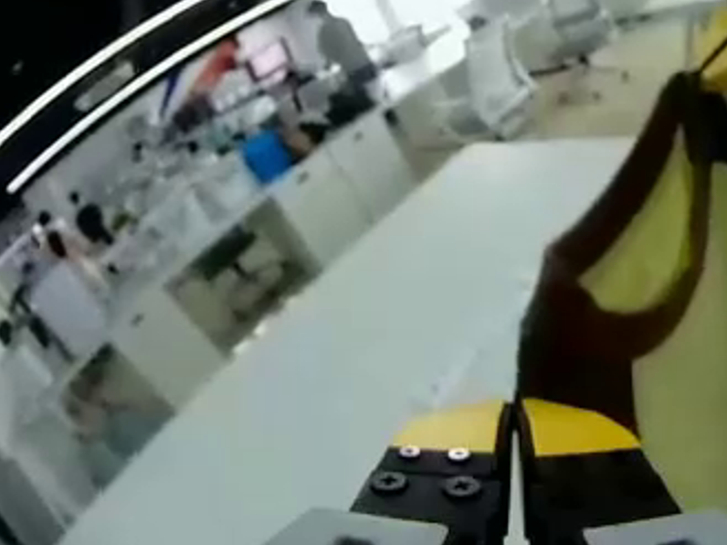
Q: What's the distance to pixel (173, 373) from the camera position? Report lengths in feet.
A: 7.8
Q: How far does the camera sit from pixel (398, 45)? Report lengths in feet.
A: 16.0
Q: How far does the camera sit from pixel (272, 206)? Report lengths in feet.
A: 8.4
